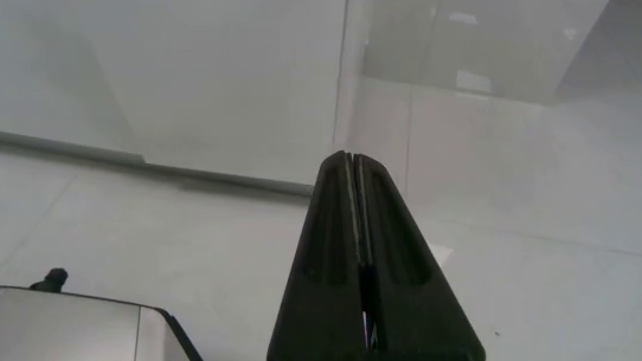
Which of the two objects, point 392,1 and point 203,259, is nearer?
point 203,259

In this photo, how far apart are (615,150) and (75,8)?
49.86 inches

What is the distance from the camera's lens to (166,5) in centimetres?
54.5

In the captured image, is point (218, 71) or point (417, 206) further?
point (417, 206)

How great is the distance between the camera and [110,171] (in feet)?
3.006

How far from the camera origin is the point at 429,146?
102.9 centimetres

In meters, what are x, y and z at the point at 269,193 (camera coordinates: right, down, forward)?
(-0.115, 0.029, 0.878)

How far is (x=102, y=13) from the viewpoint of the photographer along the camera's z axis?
57.4 centimetres

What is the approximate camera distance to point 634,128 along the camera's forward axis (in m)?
1.102

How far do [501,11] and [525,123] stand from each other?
0.318 metres

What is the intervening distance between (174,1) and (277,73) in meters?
0.174

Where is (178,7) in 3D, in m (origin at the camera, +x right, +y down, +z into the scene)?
(-0.201, -0.244, 0.544)

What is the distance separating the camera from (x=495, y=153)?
1.019 metres

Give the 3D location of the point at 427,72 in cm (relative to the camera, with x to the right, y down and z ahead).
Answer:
(33.7, -34.1, 122.1)

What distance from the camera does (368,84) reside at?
1.196 metres

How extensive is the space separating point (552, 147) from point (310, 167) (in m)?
0.703

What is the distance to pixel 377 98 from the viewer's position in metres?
1.153

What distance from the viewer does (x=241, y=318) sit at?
2.303 feet

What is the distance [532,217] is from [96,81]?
0.943 m

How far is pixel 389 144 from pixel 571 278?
505mm
